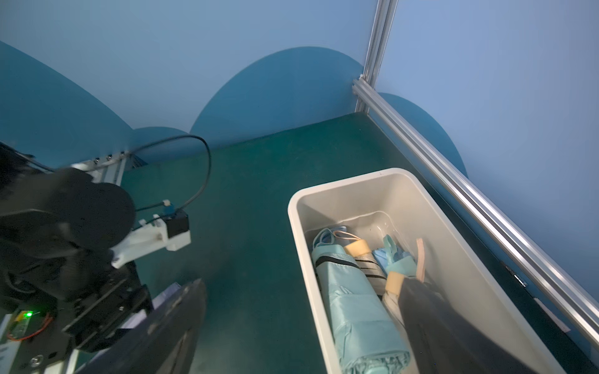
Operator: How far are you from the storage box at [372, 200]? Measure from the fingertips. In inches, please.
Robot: About 12.1 inches
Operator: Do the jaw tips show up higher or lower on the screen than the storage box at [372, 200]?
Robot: Lower
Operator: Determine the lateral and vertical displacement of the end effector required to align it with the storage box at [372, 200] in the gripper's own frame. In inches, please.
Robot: Right by 5.0 inches / down by 4.4 inches
